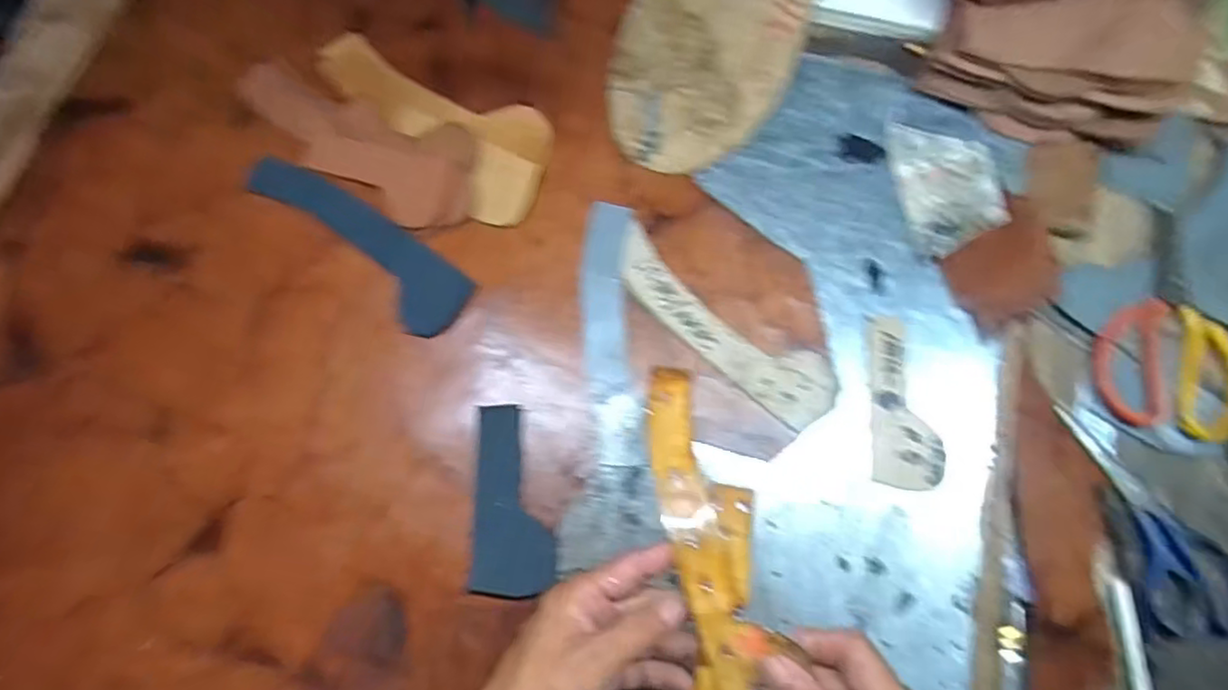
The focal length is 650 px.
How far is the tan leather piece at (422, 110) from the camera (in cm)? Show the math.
Opposite edges: (317, 65), (547, 162)
True size ≈ 20.0 cm
Apparent size = √((547 - 317)² + (162 - 65)²) = 250 px
Depth = focal length × true size / apparent size = 650 × 20.0 / 250 = 52.0 cm
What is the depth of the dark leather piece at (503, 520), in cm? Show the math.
Opposite edges: (520, 407), (508, 599)
True size ≈ 13.4 cm
Apparent size = √((520 - 508)² + (599 - 407)²) = 192 px
Depth = focal length × true size / apparent size = 650 × 13.4 / 192 = 45.4 cm
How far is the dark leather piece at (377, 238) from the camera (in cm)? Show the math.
Opposite edges: (262, 159), (456, 320)
True size ≈ 18.9 cm
Apparent size = √((456 - 262)² + (320 - 159)²) = 252 px
Depth = focal length × true size / apparent size = 650 × 18.9 / 252 = 48.7 cm
